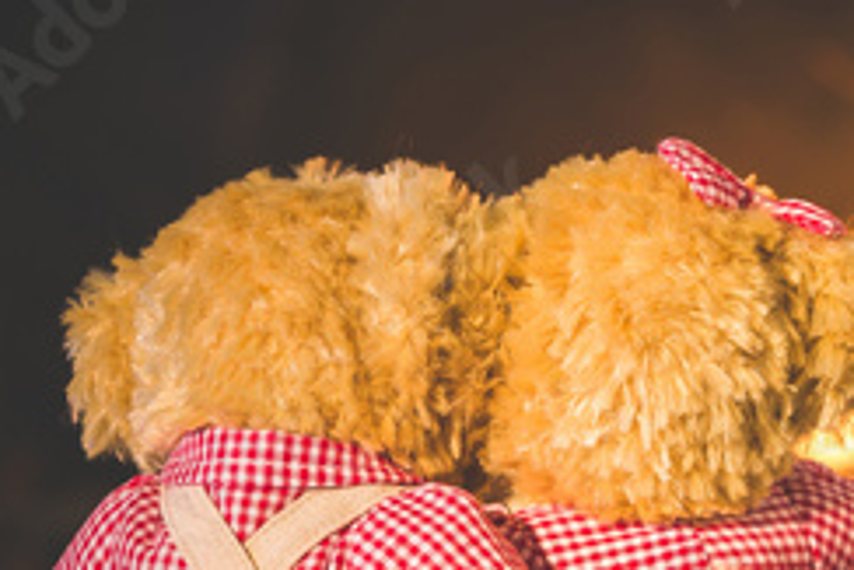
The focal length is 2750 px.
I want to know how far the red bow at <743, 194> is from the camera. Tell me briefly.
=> Approximately 76.3 centimetres.
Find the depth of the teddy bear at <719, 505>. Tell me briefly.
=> Maybe 73.8 centimetres.
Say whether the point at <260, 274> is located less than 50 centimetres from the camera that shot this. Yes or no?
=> No
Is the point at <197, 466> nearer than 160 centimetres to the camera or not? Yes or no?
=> Yes
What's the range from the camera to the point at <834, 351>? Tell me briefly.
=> About 73.9 centimetres.
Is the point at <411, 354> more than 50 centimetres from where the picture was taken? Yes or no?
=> Yes
